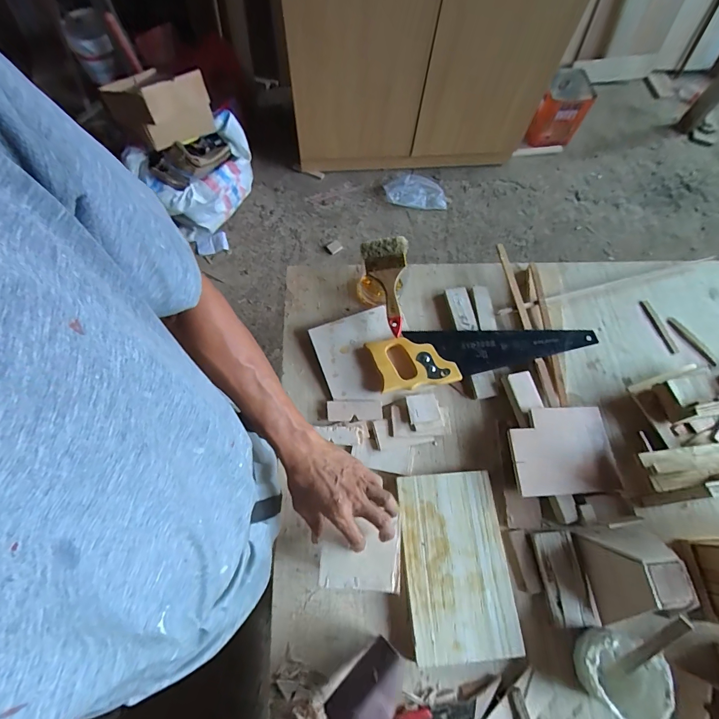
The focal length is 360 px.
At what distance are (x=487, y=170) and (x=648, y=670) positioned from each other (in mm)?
2187

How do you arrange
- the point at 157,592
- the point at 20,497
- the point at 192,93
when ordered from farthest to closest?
the point at 192,93 → the point at 157,592 → the point at 20,497

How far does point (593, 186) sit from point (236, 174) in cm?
191.0

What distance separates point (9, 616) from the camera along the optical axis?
15.5 centimetres

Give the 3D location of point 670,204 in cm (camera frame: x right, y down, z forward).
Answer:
(179.9, -89.8, 211.0)

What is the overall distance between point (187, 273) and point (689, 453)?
2.365ft

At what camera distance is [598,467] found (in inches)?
22.88

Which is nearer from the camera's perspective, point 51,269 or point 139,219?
point 51,269

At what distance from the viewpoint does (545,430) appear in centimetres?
58.2

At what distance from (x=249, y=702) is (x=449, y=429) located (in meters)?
1.111

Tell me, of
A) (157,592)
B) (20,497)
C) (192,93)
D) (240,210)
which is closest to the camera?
(20,497)

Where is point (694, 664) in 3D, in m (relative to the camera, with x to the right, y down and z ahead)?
(0.476, 0.433, 0.518)

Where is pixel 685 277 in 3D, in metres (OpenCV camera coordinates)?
(0.677, -0.169, 0.757)

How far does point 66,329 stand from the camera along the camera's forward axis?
180 millimetres

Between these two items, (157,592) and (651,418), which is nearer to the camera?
(157,592)

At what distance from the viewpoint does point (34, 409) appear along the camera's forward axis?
0.163 m

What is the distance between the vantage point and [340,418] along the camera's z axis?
60.0 centimetres

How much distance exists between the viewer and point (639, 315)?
73.3 centimetres

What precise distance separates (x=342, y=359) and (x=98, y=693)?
492 mm

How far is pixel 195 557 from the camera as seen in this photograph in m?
0.296

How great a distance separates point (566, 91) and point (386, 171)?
3.708 feet

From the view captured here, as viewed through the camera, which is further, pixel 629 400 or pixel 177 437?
pixel 629 400

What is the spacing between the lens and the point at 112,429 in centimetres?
20.0
